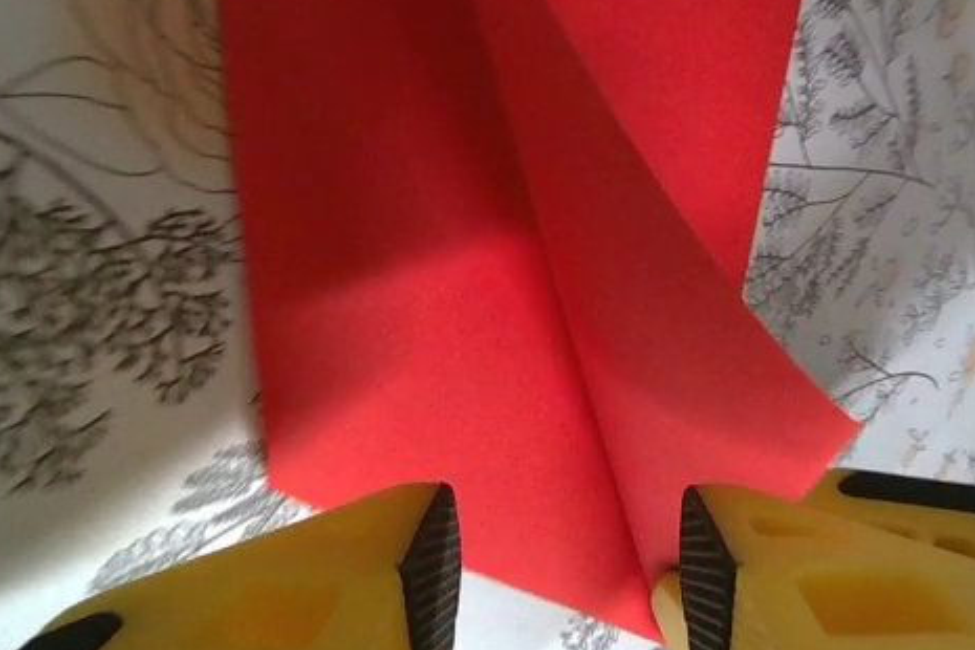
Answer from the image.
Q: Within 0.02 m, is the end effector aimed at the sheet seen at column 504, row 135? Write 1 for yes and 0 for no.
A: 0
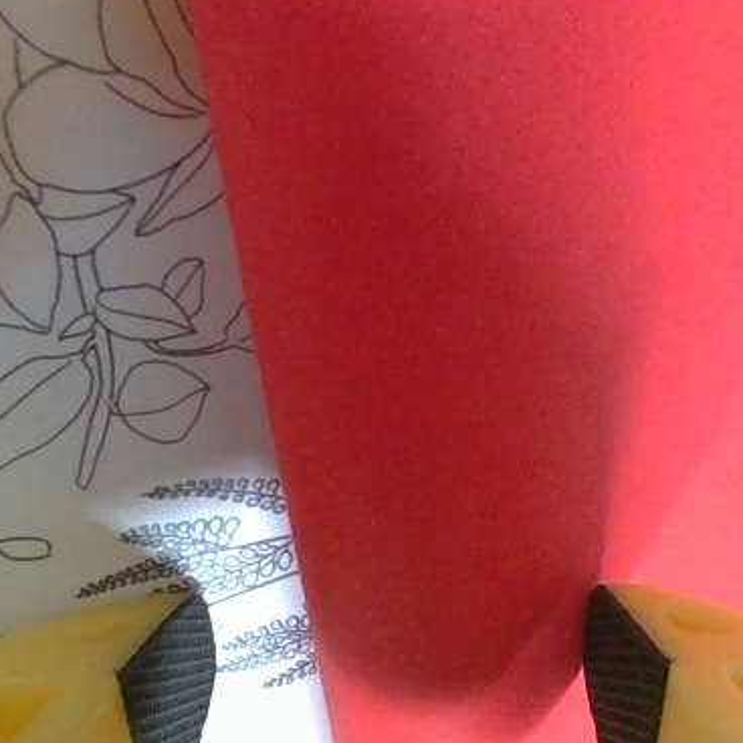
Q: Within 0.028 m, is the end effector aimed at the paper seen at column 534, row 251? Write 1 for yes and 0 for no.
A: 0
